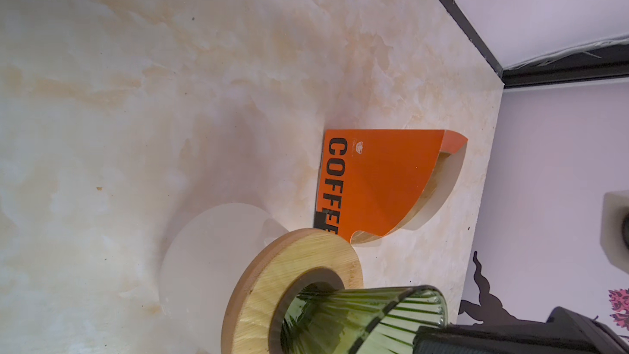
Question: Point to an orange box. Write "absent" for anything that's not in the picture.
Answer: (x=380, y=179)

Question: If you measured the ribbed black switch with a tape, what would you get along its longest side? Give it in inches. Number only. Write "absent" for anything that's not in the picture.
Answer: absent

